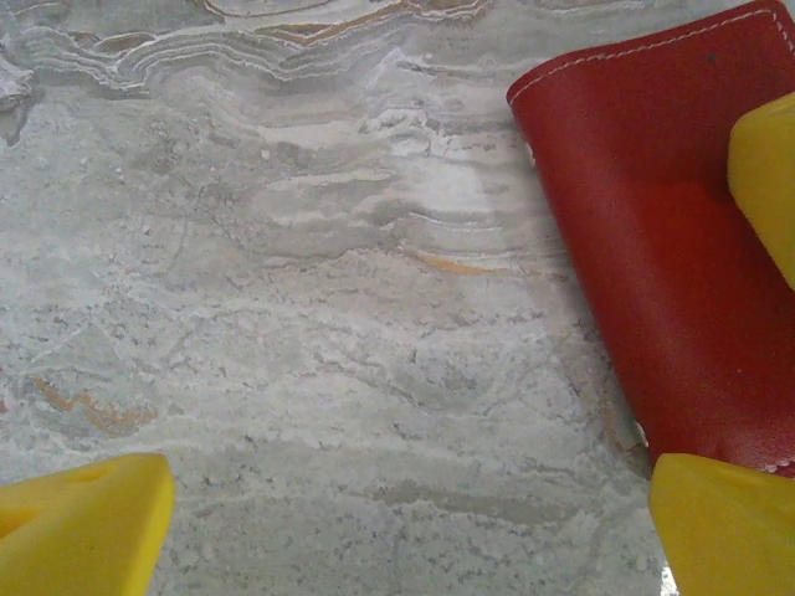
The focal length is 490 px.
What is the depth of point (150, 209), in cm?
13.1
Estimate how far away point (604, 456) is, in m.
0.12
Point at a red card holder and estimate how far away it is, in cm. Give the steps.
Location: (625, 123)
Opposite edges: (651, 35), (651, 457)
Size in the image = 457 - 35 = 422 px
Real size ≈ 10.7 cm
Distance = focal length · real size / size in the image = 490 · 10.7 / 422 = 12.4 cm
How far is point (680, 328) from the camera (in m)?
0.11
